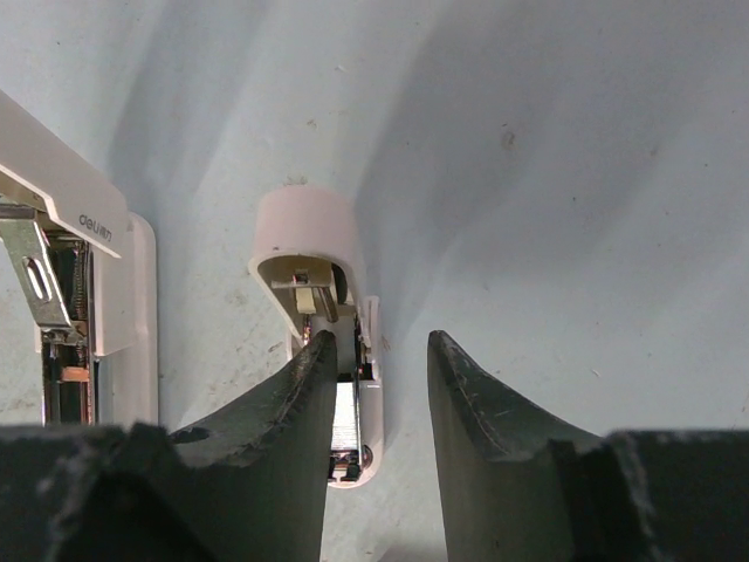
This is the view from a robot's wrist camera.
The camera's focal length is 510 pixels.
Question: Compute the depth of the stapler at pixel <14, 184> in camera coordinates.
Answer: 4.5 inches

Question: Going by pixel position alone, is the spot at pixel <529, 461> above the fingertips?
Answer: no

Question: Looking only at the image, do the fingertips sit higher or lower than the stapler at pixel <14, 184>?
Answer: lower

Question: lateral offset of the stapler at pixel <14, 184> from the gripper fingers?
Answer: left: 3.3 inches

